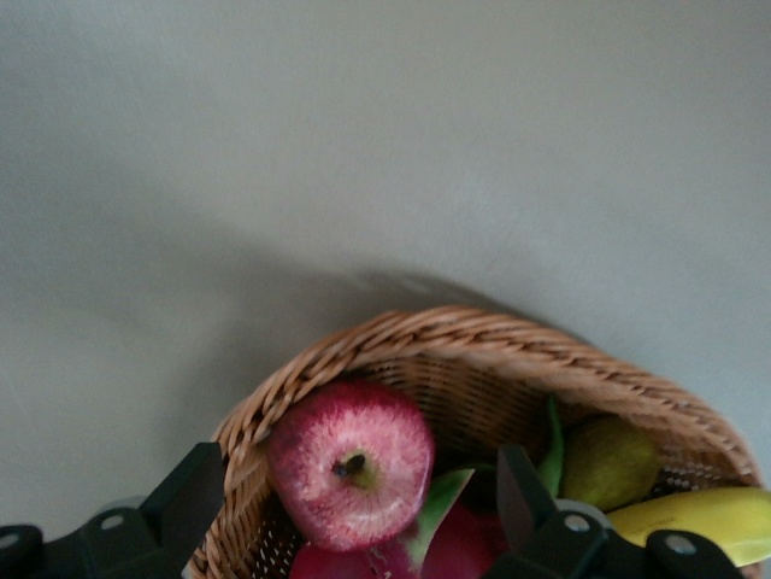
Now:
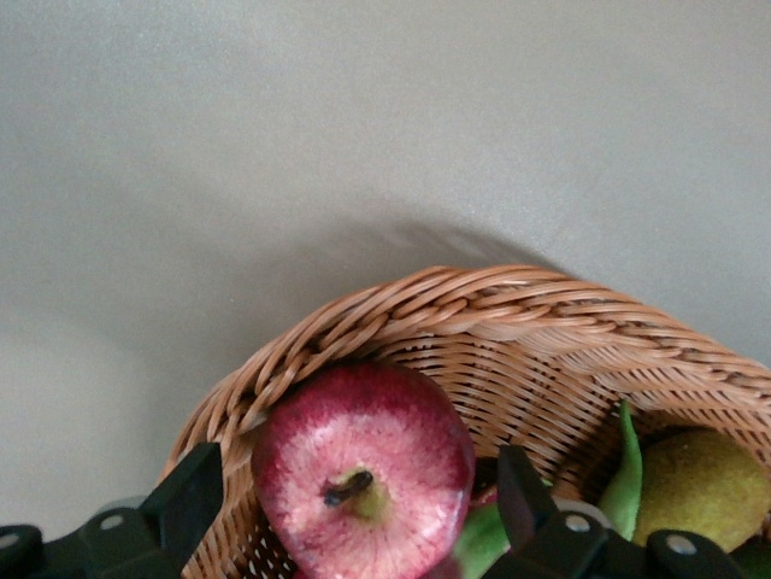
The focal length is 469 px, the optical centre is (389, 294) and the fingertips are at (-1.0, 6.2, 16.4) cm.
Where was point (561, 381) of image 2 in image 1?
[499, 386]
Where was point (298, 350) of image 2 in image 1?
[293, 380]
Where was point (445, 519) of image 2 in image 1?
[417, 485]
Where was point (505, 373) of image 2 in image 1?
[454, 383]
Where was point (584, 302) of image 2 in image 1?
[500, 329]
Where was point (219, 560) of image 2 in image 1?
[238, 547]
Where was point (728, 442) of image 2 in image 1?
[623, 423]
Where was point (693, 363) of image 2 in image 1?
[582, 367]
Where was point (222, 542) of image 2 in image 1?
[239, 532]
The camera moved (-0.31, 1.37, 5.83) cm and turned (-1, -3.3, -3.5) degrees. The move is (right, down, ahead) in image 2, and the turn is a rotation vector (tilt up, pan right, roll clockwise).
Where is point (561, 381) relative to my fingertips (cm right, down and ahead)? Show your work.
In image 1: (499, 386)
Lens distortion: small
With the camera's turn undone = (499, 386) rotated by (1, 3.3, 3.5) degrees = (522, 386)
Shift in x = 522 - 561 = -39 px
Pixels from centre = 522 - 389 = 133 px
Depth = (focal length * move right - pixels from centre * move ahead) / shift = (469 * (-0.31) - 133 * 5.83) / (-39) = (-145.39 - 775.39) / (-39) = -920.78 / (-39) = 23.6 cm
Right of the camera = (x - centre x) * depth / focal length = (561 - 389) * 23.6 / 469 = 8.7 cm
Down from the camera = (y - centre y) * depth / focal length = (381 - 294) * 23.6 / 469 = 4.4 cm
Offset = (right, down, depth) - fingertips = (8.7, 4.4, 23.6) - (-1.0, 6.2, 16.4) = (9.7, -1.8, 7.2) cm
Is that point where the fingertips would close? no
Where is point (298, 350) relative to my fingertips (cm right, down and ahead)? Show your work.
In image 1: (293, 380)
Lens distortion: small
With the camera's turn undone = (293, 380) rotated by (1, 3.3, 3.5) degrees = (316, 366)
Shift in x = 316 - 298 = 18 px
Pixels from centre = 316 - 389 = -73 px
Depth = (focal length * move right - pixels from centre * move ahead) / shift = (469 * (-0.31) - (-73) * 5.83) / 18 = (-145.39 - (-425.59)) / 18 = 280.2 / 18 = 15.6 cm
Right of the camera = (x - centre x) * depth / focal length = (298 - 389) * 15.6 / 469 = -3.0 cm
Down from the camera = (y - centre y) * depth / focal length = (350 - 294) * 15.6 / 469 = 1.9 cm
Offset = (right, down, depth) - fingertips = (-3.0, 1.9, 15.6) - (-1.0, 6.2, 16.4) = (-2.0, -4.3, -0.8) cm
Is that point where the fingertips would close? no
